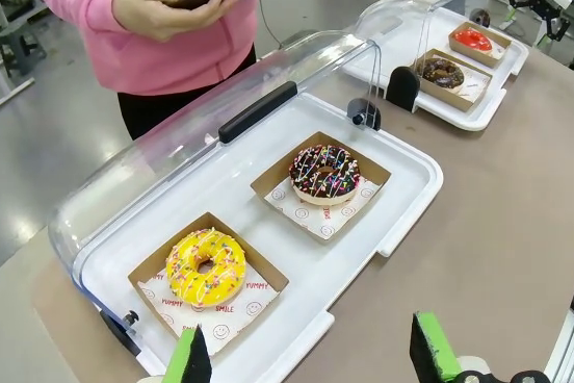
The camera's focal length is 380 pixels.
Prompt: Working up from the photo's lower edge, would the sprinkled donut at pixel column 324, row 176 be met sooner than the yellow donut at pixel column 209, row 288?
Response: no

Prompt: Which direction, left or right from the camera's perspective, does the yellow donut at pixel column 209, row 288 travel if someone pushes it directly toward the sprinkled donut at pixel column 324, row 176?
Response: right

Prompt: If the yellow donut at pixel column 209, row 288 were pushed toward the right edge of the photo, would it get horizontally farther from the sprinkled donut at pixel column 324, row 176?
Response: no

